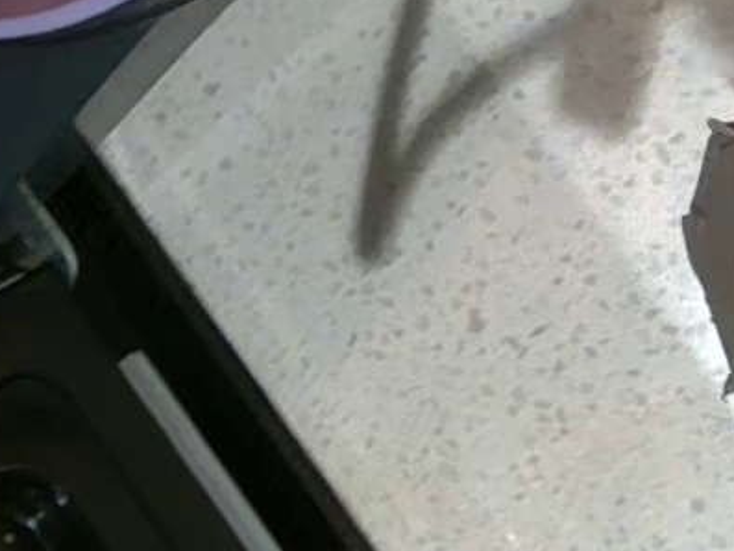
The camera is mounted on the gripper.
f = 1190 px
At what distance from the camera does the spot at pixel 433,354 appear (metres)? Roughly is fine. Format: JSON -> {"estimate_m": 0.28}
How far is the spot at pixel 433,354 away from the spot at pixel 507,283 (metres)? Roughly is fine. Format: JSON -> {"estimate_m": 0.03}
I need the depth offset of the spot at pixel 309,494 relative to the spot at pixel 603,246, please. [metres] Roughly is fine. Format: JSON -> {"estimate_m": 0.06}
